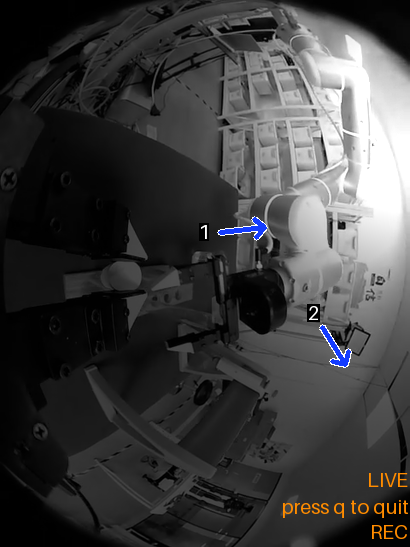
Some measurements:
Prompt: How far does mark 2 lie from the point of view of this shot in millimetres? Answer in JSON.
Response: {"estimate_mm": 1861}

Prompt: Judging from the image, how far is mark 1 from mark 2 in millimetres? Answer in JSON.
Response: {"estimate_mm": 2771}

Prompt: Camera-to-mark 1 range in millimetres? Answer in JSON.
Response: {"estimate_mm": 354}

